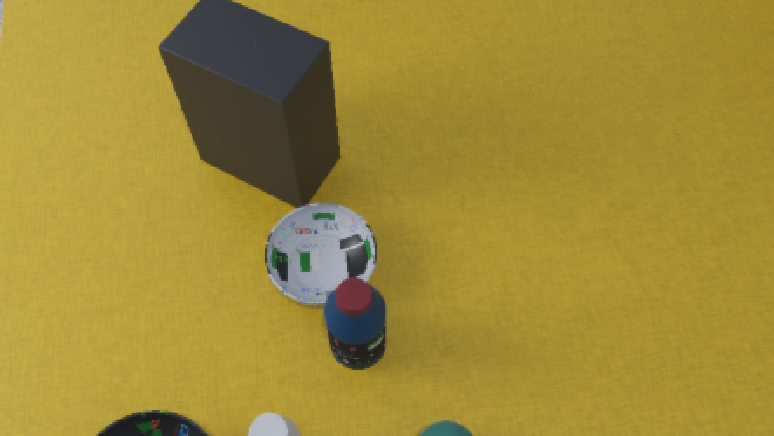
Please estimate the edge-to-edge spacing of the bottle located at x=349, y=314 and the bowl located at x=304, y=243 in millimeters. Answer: 7
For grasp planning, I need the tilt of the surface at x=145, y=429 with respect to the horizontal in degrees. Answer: 56
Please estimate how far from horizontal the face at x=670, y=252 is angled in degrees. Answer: 0
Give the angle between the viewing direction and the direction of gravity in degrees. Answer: 29
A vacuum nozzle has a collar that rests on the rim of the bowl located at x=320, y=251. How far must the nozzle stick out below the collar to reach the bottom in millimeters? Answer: 30
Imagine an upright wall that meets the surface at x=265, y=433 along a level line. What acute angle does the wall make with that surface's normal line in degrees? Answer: 0
